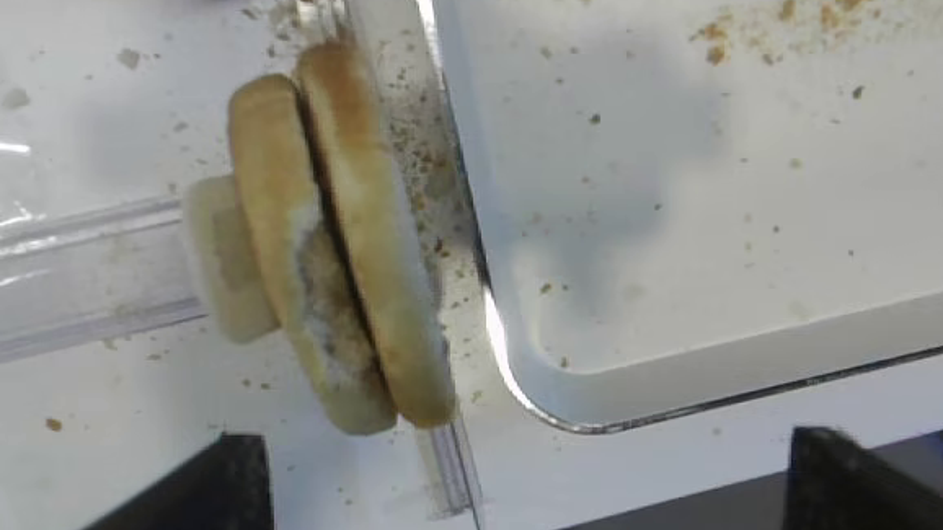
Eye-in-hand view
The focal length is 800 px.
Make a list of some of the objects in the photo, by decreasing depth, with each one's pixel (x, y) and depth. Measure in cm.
1. clear plastic tube: [119, 271], 23.4 cm
2. bread slice: [225, 269], 17.9 cm
3. bread slice: [307, 284], 15.4 cm
4. bread slice: [361, 172], 14.9 cm

